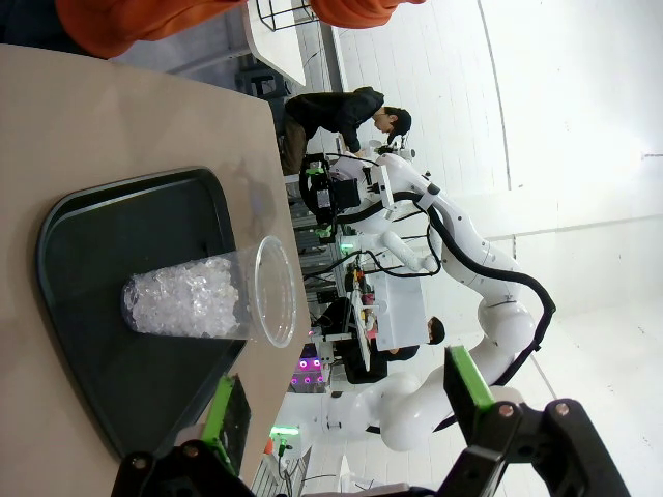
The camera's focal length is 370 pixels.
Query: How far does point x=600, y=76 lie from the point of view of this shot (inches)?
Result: 125.5 inches
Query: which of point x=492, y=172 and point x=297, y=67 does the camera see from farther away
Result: point x=492, y=172
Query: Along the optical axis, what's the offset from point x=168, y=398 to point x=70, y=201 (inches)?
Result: -5.1 inches
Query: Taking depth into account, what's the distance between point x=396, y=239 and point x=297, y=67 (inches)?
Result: 62.8 inches
